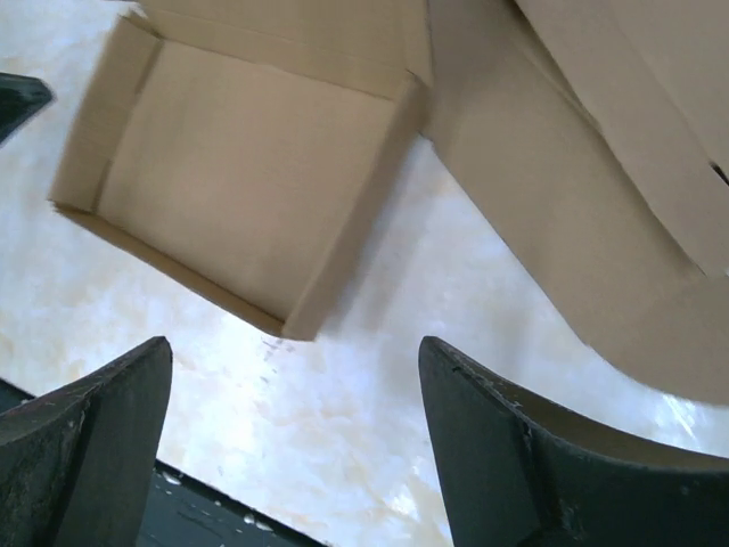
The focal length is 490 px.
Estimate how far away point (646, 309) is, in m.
0.202
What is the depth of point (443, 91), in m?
0.245
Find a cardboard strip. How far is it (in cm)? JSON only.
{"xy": [725, 238], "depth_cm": 18.5}
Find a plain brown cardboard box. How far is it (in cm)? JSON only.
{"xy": [624, 225], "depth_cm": 20.8}
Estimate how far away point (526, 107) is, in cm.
22.8
